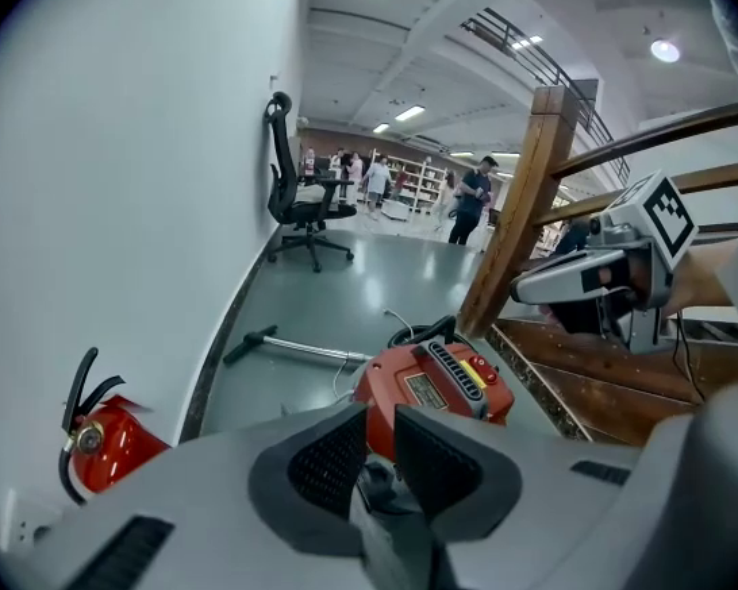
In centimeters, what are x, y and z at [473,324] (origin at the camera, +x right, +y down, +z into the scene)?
(56.5, 15.7, 101.1)

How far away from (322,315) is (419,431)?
40.36 inches

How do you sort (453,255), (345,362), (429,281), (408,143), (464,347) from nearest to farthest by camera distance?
(464,347), (345,362), (429,281), (453,255), (408,143)

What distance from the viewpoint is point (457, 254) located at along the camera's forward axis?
261.7cm

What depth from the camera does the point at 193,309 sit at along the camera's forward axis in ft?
1.785

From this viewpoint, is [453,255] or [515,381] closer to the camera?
[515,381]

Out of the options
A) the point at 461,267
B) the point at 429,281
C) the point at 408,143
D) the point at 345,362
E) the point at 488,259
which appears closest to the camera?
the point at 345,362

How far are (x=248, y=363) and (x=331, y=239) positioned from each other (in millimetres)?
1690

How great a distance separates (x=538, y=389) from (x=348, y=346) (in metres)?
0.921

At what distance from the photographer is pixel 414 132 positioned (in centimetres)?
501.5

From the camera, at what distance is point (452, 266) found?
6.982 ft

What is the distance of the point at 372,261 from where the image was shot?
1.831m

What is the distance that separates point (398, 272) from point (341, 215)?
659mm

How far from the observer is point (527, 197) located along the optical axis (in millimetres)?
672

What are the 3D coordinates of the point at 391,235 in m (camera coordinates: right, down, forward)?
(0.304, -0.829, 2.767)

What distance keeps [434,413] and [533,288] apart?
0.133 metres

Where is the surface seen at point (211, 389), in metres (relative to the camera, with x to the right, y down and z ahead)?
(-0.553, 0.321, 0.572)

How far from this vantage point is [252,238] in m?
1.177

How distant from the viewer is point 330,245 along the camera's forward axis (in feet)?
5.503

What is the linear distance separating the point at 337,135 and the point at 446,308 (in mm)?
6192

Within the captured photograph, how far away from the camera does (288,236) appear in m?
1.738

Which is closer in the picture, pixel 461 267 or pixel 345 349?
pixel 345 349

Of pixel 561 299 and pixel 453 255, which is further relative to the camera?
pixel 453 255
